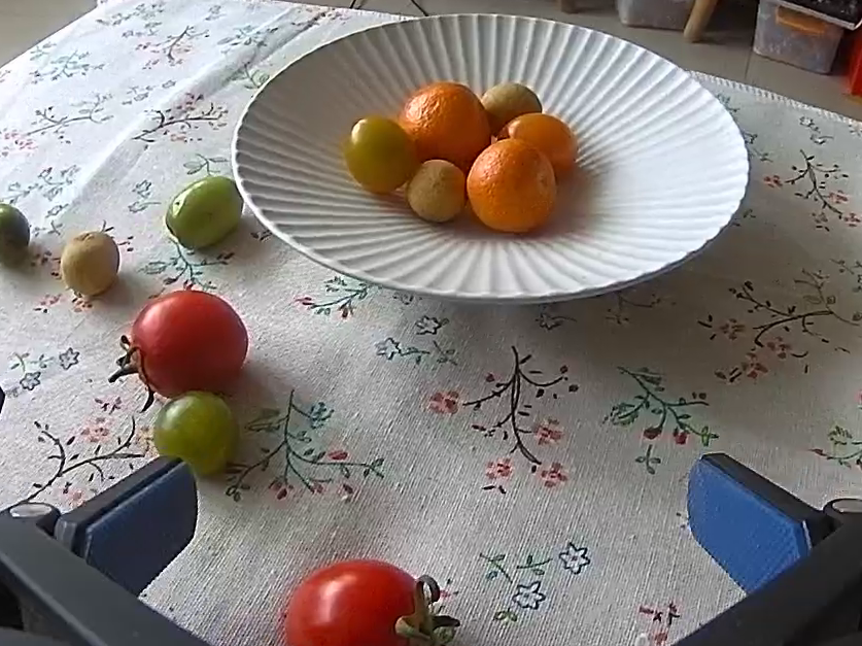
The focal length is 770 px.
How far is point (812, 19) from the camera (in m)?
1.062
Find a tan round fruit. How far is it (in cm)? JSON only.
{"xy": [90, 260], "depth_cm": 28.6}
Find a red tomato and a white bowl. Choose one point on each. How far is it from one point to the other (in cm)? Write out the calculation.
Red tomato: at (187, 339), depth ≈ 24.1 cm
White bowl: at (656, 181), depth ≈ 30.5 cm
Difference across the image ≈ 18.1 cm
Depth difference = 30.5 - 24.1 = 6.4 cm
Straight-line distance = √(difference across the image² + depth difference²) = √(18.1² + 6.4²) = 19.2 cm
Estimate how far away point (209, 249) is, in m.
0.317
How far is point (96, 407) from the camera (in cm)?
25.4
